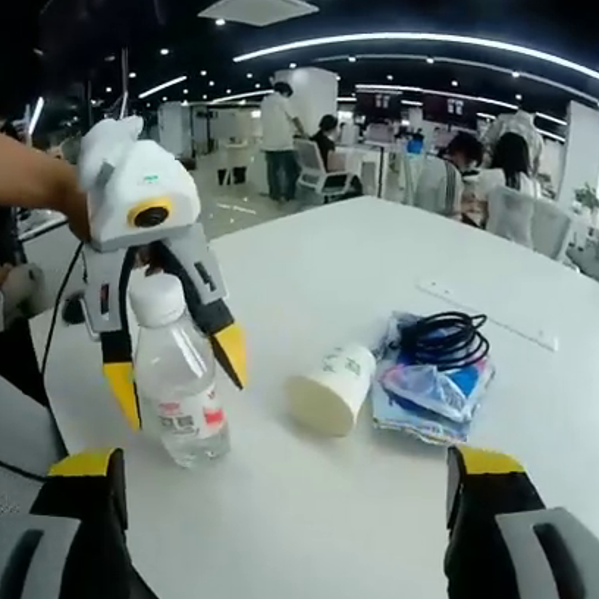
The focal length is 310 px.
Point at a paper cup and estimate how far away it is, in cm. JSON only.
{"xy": [328, 397], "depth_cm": 25.5}
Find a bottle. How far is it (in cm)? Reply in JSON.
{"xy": [173, 361], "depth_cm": 17.5}
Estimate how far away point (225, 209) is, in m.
3.590
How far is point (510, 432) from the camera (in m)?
0.257
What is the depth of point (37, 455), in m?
0.214
